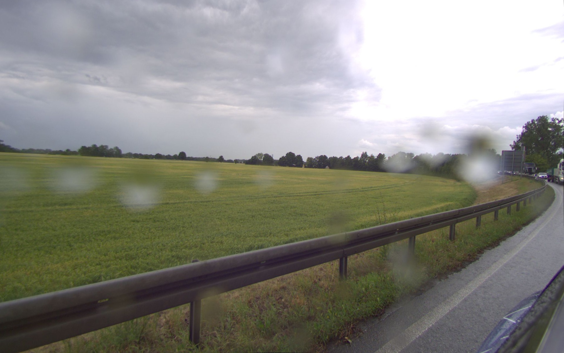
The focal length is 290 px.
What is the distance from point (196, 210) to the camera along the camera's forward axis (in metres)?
17.4

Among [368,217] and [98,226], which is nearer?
[98,226]

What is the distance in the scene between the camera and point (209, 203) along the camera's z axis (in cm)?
2024

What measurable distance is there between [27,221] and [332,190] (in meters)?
30.7

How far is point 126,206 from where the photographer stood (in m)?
18.0

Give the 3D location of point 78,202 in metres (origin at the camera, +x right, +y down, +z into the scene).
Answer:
(-12.32, 1.77, 18.01)

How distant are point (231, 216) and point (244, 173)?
194 ft

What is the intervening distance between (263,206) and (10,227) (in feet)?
41.1

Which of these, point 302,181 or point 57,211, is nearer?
point 57,211

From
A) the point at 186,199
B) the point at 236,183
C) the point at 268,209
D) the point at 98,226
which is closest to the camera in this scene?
the point at 98,226

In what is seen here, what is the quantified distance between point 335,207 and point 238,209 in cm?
750

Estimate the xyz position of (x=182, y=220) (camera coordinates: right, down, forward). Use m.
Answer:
(-4.56, 2.18, 13.90)

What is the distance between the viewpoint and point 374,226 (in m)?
13.8

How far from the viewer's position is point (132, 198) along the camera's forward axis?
21.2m

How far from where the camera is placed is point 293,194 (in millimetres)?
28762

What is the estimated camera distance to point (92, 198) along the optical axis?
20.0 m

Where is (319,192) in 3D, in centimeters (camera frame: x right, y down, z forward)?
(460, 206, 3263)

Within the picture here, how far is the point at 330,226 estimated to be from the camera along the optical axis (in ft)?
44.7

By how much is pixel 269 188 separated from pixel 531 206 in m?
26.6

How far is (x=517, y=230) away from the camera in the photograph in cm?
781

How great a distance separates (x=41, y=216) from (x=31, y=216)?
486 mm

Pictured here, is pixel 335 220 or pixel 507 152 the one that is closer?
pixel 335 220

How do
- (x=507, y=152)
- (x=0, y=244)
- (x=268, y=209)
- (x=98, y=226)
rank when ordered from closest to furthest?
(x=0, y=244), (x=98, y=226), (x=268, y=209), (x=507, y=152)
